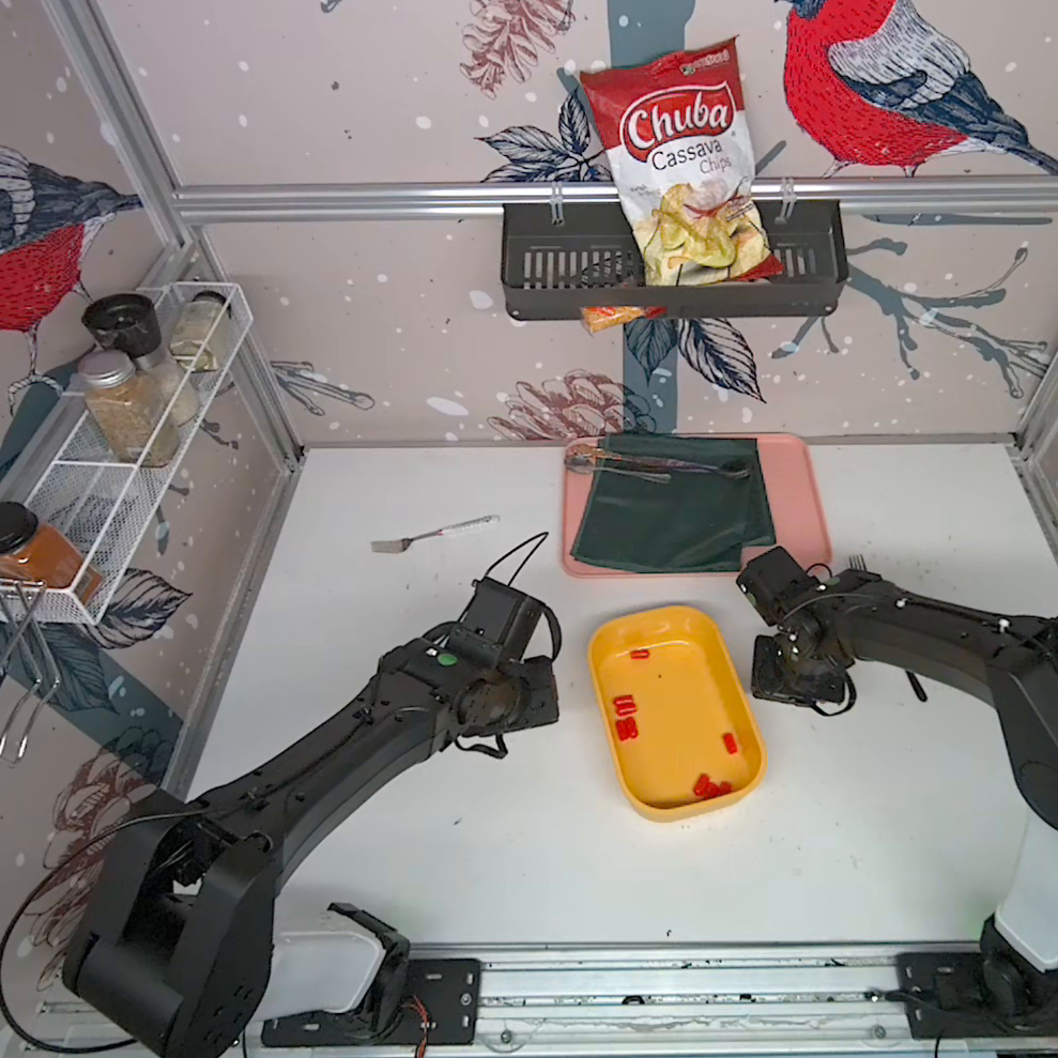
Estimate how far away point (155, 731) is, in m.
0.94
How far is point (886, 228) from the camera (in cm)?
102.6
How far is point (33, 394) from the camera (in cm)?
76.7
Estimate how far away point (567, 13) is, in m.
0.83
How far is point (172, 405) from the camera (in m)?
0.78
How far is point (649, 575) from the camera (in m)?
1.07
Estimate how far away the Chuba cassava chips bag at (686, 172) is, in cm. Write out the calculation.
Actual size ≈ 16.0 cm
Edges: (618, 187), (755, 156)
Size in pixels = √((755 − 618)² + (187 − 156)²) = 140 px
Focal length ≈ 780 px
Distance from the camera = focal length × actual size / size in pixels = 780 × 16.0 / 140 = 89.1 cm
